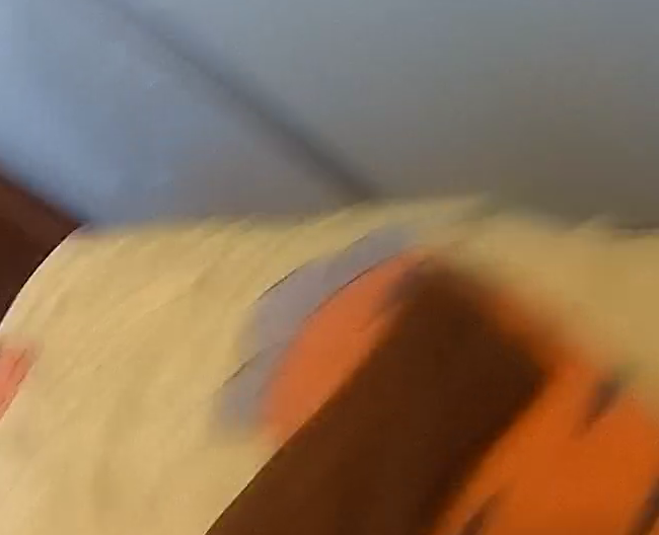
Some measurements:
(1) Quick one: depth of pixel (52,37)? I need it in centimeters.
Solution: 83.9 centimeters
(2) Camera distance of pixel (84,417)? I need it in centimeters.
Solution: 40.2 centimeters
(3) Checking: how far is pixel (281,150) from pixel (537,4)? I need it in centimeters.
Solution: 43.3 centimeters
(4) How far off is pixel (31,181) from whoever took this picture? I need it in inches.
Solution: 54.3 inches
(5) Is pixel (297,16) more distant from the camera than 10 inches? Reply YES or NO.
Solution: YES
